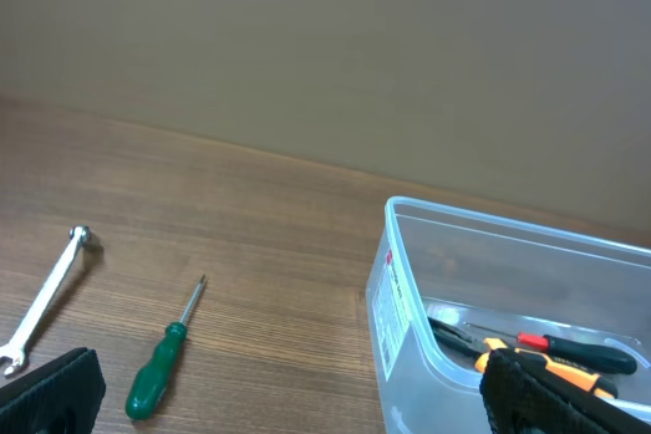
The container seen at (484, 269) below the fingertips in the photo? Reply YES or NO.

NO

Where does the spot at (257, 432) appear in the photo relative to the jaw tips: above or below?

Below

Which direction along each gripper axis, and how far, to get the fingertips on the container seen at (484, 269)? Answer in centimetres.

Right by 17.4 centimetres, then down by 12.7 centimetres, then forward by 24.5 centimetres

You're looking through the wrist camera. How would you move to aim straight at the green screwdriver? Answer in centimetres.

Left by 8.9 centimetres, then down by 12.4 centimetres

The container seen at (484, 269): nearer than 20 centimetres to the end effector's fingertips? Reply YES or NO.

NO

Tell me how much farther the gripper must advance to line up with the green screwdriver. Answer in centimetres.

Around 11.2 centimetres

